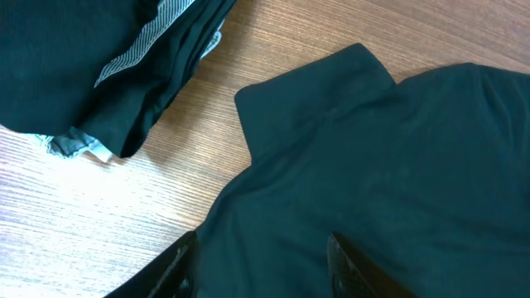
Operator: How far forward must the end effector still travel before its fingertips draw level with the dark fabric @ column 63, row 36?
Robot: 8.4 cm.
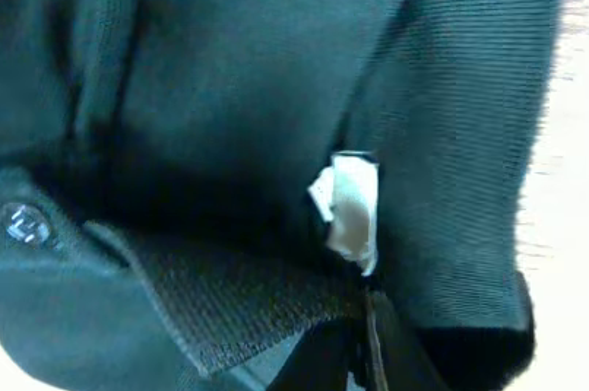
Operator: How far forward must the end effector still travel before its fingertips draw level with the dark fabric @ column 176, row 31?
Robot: 6.5 cm.
